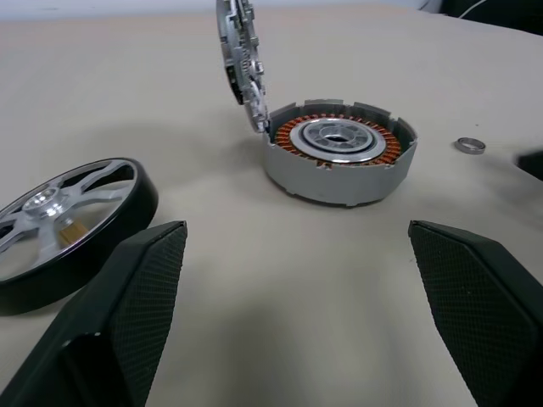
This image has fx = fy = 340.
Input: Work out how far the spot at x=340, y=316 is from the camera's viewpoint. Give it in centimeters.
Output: Approx. 13.0 cm
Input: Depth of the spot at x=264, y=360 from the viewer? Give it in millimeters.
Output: Approx. 118 mm
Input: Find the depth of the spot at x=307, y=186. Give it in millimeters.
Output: Approx. 184 mm
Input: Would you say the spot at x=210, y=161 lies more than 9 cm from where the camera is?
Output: Yes
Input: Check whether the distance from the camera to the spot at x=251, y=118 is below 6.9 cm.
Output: No
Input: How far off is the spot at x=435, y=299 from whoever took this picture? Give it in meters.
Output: Approx. 0.088 m
